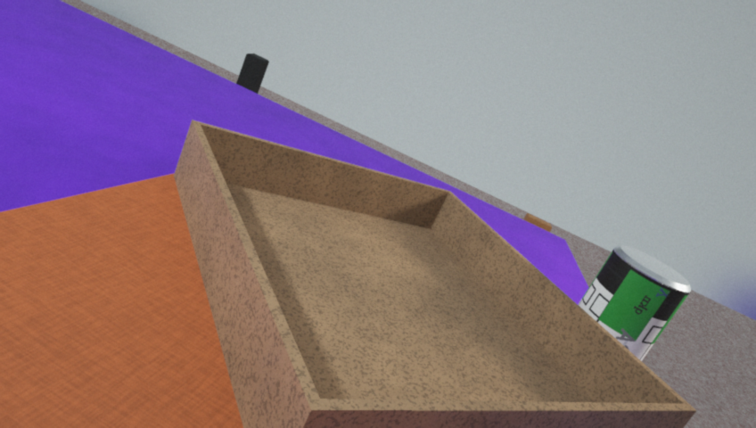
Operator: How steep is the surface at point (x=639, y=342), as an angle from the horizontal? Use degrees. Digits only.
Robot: 90
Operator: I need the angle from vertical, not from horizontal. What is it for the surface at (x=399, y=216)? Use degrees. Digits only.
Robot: 1
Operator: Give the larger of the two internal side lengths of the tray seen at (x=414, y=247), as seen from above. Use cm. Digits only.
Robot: 34
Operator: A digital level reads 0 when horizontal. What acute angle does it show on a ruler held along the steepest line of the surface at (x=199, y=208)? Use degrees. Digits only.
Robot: 90
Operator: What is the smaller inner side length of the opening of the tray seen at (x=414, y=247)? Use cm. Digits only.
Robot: 30
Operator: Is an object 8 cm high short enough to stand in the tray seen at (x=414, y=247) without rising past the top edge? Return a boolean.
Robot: False
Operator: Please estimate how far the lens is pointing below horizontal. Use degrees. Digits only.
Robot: 19
